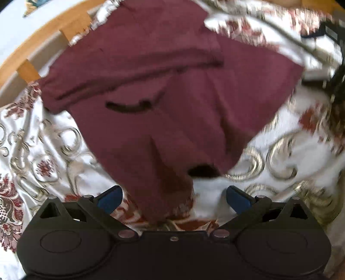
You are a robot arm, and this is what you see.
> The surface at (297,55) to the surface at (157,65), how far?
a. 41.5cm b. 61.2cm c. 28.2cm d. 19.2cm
c
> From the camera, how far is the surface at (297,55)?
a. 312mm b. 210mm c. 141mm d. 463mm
b
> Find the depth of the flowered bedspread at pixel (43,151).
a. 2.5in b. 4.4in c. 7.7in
c
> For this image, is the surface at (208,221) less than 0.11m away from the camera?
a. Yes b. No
b
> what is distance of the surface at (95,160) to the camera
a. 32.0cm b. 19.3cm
b
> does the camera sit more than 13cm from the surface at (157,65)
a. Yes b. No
a
